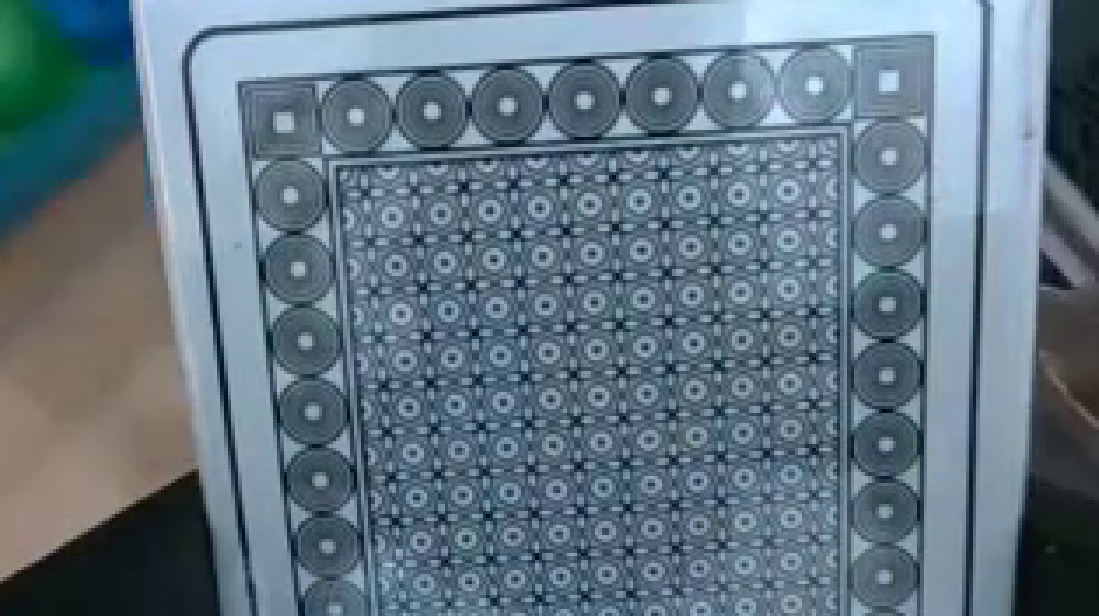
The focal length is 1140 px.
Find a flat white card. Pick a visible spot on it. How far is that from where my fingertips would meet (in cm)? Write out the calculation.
Where the fingertips would meet: pixel (595, 509), depth ≈ 10.9 cm
Flat white card: pixel (603, 379), depth ≈ 8.8 cm
Forward = object depth − fingertip depth = 8.8 − 10.9 = -2.1 cm
Right of the fingertips ≈ -0.1 cm
Down from the fingertips ≈ -1.4 cm
Total distance = √(forward² + right² + down²) = √((-2.1)² + (-0.1)² + (-1.4)²) = 2.5 cm
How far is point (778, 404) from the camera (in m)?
0.088
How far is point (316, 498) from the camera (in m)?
0.091
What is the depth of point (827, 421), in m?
0.088
